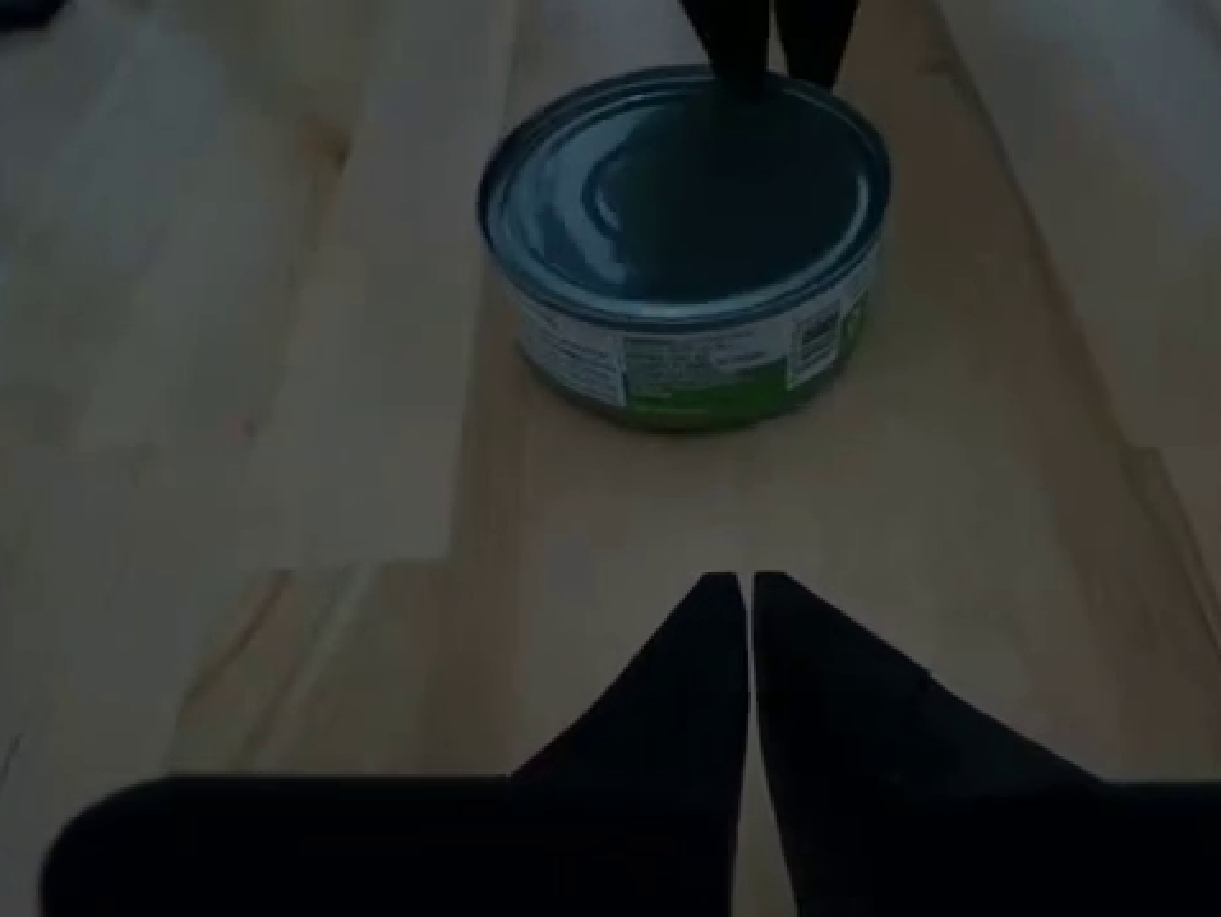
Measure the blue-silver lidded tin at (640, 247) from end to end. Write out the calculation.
Real size ≈ 7.6 cm
Endpoints: (489, 247), (877, 247)
Size in pixels = 877 − 489 = 388 px
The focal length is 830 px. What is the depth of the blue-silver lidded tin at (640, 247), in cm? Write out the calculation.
Distance from the camera = focal length × real size / size in pixels = 830 × 7.6 / 388 = 16.3 cm
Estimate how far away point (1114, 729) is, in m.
0.133
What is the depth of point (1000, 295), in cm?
19.0
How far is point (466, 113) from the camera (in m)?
0.247
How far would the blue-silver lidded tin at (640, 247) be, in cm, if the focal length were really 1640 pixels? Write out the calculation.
Distance from the camera = focal length × real size / size in pixels = 1640 × 7.6 / 388 = 32.1 cm
